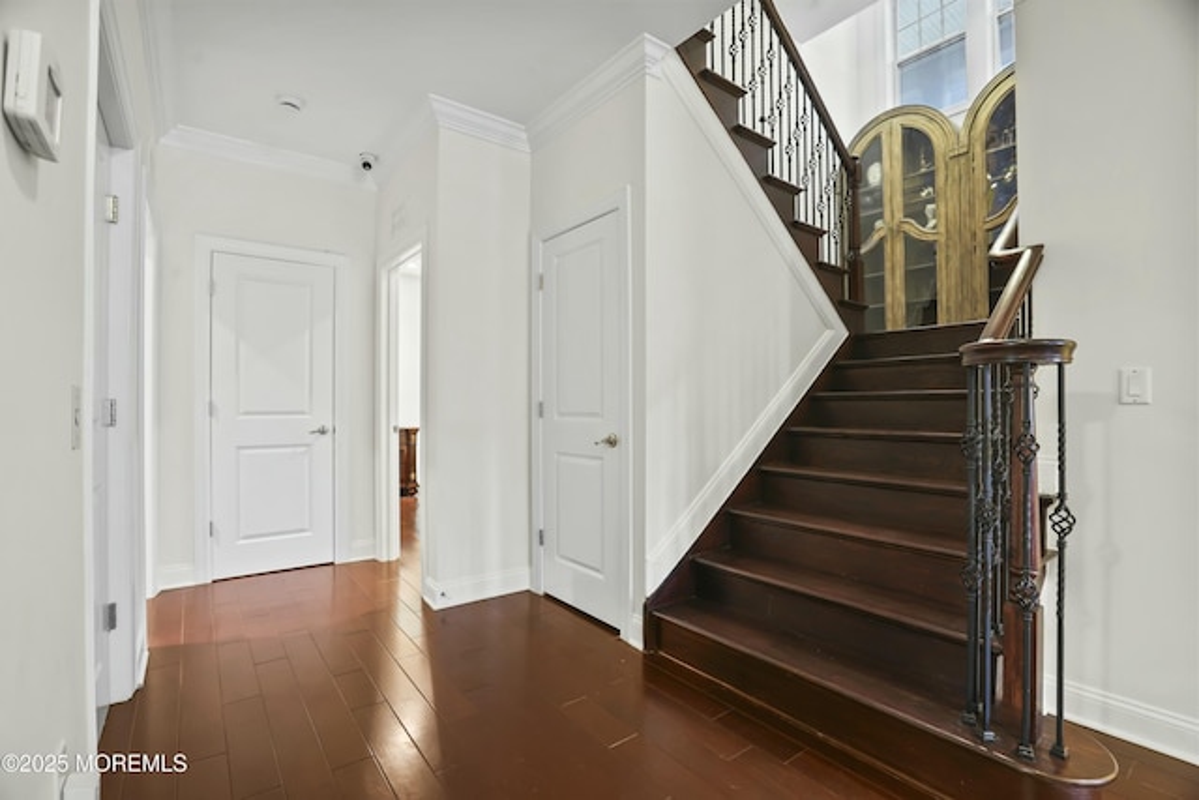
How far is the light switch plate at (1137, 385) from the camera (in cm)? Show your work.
Endpoints: (1135, 366), (1135, 405)
Actual size: about 12.5 cm
Size in pixels = 405 - 366 = 39 px
Focal length: about 590 px
Distance = focal length * actual size / size in pixels = 590 * 12.5 / 39 = 189.1 cm
